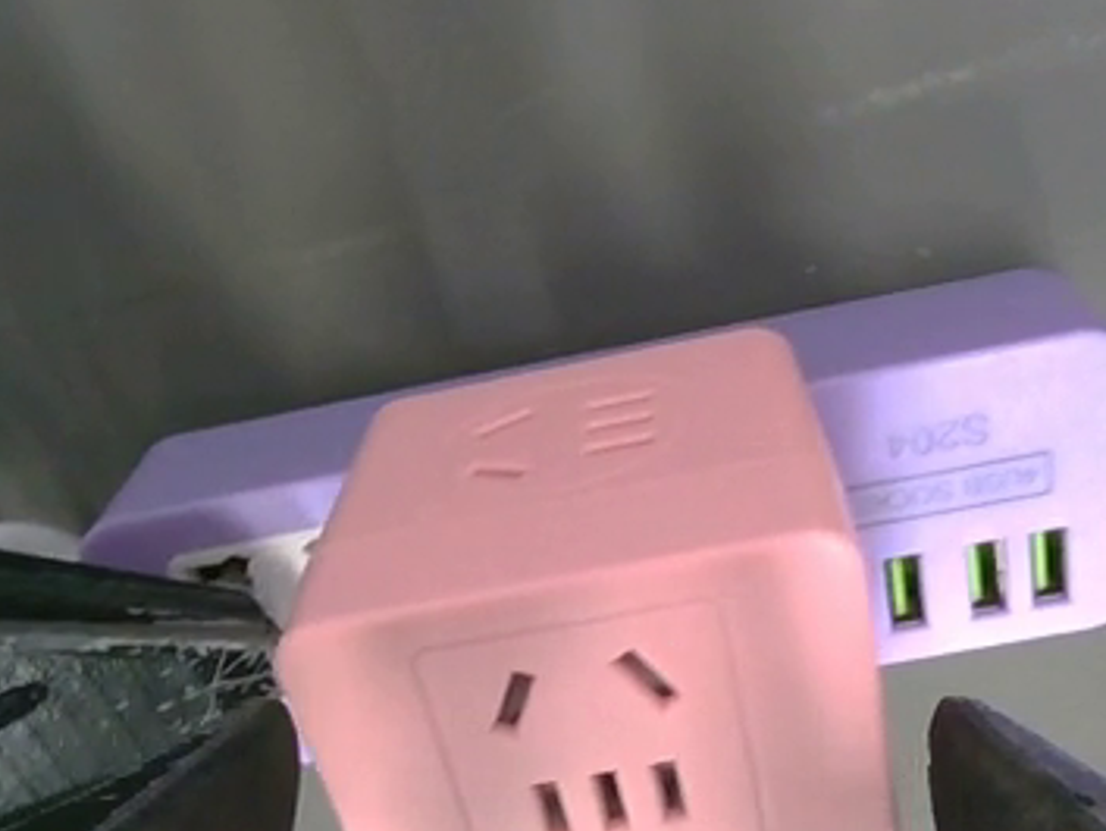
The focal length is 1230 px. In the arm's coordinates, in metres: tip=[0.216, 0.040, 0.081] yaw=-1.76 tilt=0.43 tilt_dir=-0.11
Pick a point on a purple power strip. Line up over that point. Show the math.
Purple power strip: pixel (988, 412)
Where the gripper would land: (611, 722)
Error right in the picture ≈ 0.052 m
Error up in the picture ≈ 0.026 m
Picture right, in the arm's axes = (cos(yaw), sin(yaw)) = (cos(-1.76), sin(-1.76)) = (-0.188, -0.982)
Picture up, in the arm's axes = (-sin(yaw), cos(yaw)) = (0.982, -0.188)
Move = error right × picture right + error up × picture up = 0.052 × (-0.188, -0.982) + 0.026 × (0.982, -0.188) = (0.016, -0.056) m
Goal = tip + move = (0.216, 0.040) + (0.016, -0.056) = (0.232, -0.016) m
Length of the move = √(0.016² + (-0.056)²) = 0.058 m
Lined up before moving (within 0.02 m)? 0.058 ≥ 0.02, so no
